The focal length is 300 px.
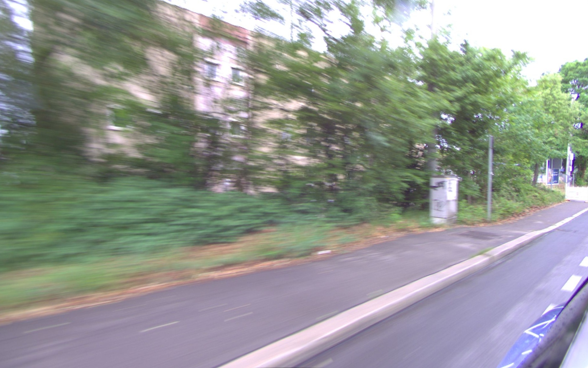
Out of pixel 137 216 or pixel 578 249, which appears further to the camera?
pixel 578 249

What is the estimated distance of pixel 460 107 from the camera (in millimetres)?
9633

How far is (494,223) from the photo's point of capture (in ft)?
33.5

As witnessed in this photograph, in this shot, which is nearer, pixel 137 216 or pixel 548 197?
pixel 137 216

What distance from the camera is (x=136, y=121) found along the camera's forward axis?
7115 millimetres

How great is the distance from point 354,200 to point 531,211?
1104cm

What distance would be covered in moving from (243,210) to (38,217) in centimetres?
316

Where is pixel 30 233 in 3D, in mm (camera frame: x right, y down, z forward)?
(-3579, 641, 4103)

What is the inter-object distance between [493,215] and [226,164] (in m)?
9.21

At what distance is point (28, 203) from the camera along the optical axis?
432cm

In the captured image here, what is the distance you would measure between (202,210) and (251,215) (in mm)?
1008

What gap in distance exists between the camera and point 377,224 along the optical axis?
8.04 meters

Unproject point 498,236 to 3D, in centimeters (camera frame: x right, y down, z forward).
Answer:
(523, 129, 788)

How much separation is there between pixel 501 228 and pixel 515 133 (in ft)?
27.7

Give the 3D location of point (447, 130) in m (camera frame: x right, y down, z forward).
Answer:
(5.79, -1.93, 11.59)

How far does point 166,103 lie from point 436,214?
778cm

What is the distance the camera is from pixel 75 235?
4.39m

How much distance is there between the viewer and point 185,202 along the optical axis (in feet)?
18.0

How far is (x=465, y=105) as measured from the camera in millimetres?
9933

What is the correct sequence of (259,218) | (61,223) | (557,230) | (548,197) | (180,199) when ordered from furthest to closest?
(548,197) → (557,230) → (259,218) → (180,199) → (61,223)

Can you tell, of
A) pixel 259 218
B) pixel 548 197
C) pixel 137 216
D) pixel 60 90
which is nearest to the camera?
pixel 137 216

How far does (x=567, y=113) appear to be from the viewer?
22.4 m
